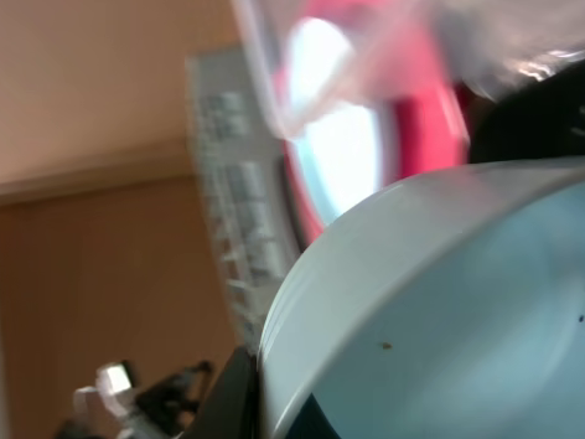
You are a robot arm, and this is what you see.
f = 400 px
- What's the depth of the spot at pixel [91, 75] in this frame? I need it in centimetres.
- 66.0 cm.
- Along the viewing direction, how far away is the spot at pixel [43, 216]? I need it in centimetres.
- 107.4 cm.
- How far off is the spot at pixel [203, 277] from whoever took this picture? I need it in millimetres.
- 1094 mm.
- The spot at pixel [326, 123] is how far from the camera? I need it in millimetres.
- 373 mm.
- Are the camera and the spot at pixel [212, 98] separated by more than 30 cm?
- Yep.
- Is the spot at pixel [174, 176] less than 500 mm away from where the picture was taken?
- Nope.
